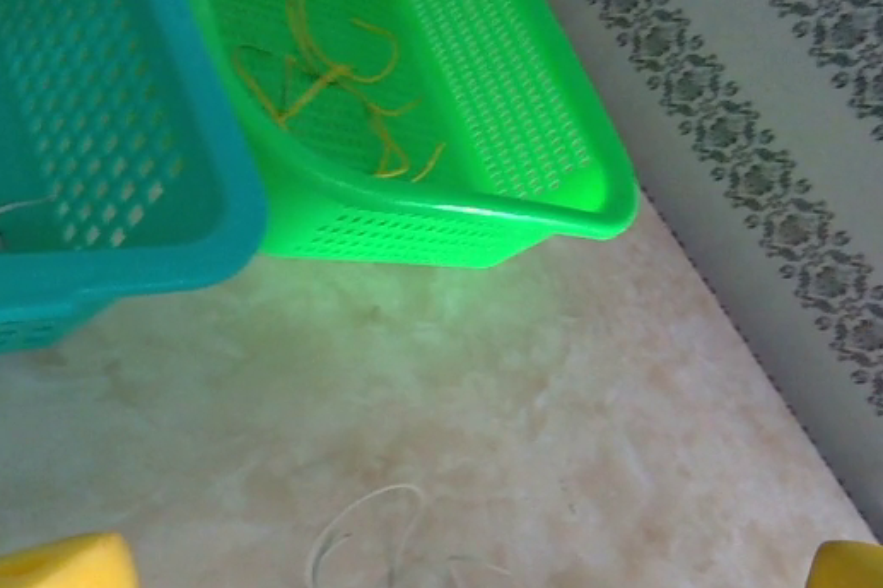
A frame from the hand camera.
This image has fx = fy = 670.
Horizontally in the image, the light blue basket near column 79, row 108 is, relative to the green basket near column 532, row 168, to the left.
Camera depth of the light blue basket near column 79, row 108 relative to the green basket near column 532, row 168: closer.
